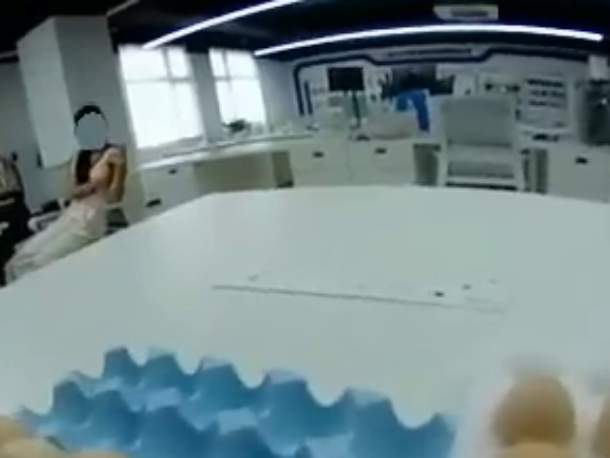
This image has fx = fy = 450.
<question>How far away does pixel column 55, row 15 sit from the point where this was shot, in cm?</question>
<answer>roughly 359.6 centimeters</answer>
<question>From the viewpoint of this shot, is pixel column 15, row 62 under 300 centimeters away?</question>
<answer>no</answer>
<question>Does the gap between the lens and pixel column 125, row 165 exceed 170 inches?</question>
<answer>no</answer>
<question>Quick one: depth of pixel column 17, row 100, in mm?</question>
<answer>roughly 4248 millimeters</answer>
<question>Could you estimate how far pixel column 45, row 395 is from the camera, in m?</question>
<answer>roughly 0.289 meters</answer>
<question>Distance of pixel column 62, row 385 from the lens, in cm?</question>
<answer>roughly 24.5 centimeters</answer>
